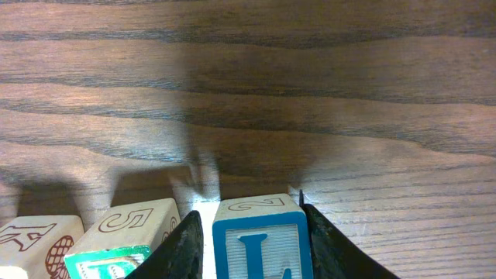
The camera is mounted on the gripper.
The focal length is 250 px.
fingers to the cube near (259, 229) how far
1.5 centimetres
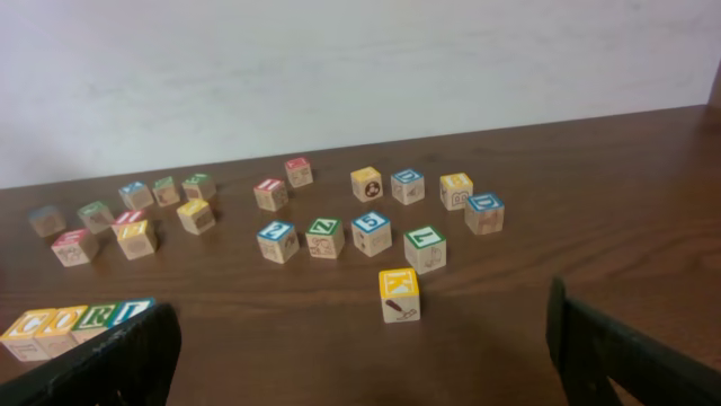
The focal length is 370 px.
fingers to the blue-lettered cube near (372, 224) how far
27.3 centimetres
